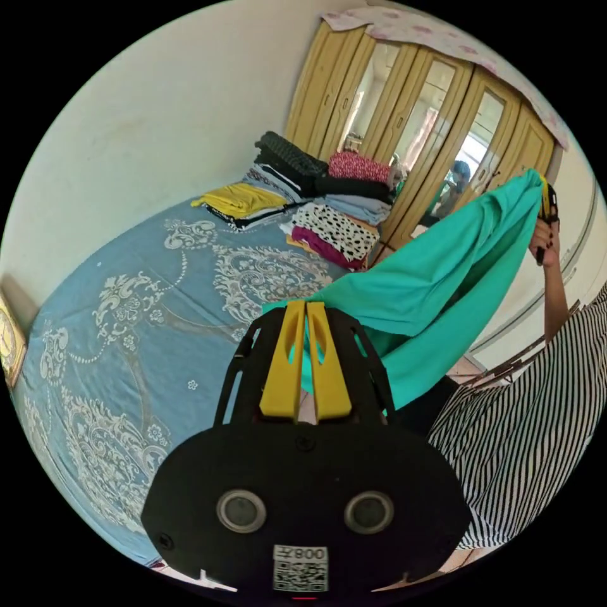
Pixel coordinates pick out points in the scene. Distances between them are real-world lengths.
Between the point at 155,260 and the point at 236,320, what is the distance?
0.45 metres

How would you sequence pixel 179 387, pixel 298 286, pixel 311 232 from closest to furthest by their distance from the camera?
pixel 179 387 < pixel 298 286 < pixel 311 232

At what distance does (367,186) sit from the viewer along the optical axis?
81.4cm

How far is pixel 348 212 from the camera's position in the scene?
0.94 m

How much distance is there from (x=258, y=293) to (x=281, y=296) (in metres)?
0.08

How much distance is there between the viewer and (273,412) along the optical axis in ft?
0.20

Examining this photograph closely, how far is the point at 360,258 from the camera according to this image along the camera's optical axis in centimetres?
75.1

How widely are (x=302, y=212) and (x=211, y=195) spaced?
498 millimetres

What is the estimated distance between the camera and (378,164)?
0.73 m

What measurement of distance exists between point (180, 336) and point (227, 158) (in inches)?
47.01

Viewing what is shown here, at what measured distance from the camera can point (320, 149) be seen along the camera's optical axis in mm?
1043

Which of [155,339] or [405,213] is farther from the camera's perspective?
[405,213]

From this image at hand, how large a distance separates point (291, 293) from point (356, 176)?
31.48 inches

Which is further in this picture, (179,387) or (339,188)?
(339,188)

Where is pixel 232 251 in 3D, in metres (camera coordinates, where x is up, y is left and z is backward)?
(0.237, 0.294, -0.668)

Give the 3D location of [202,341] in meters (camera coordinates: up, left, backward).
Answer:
(-0.090, 0.287, -0.441)

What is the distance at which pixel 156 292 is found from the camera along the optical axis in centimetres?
47.7

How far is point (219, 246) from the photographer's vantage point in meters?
0.67

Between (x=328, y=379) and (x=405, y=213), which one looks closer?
(x=328, y=379)

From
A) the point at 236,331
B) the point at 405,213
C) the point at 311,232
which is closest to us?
the point at 236,331

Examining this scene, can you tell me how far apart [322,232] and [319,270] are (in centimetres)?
18.9

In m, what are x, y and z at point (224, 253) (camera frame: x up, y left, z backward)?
(0.222, 0.323, -0.647)

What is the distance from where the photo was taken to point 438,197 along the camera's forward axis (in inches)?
37.12
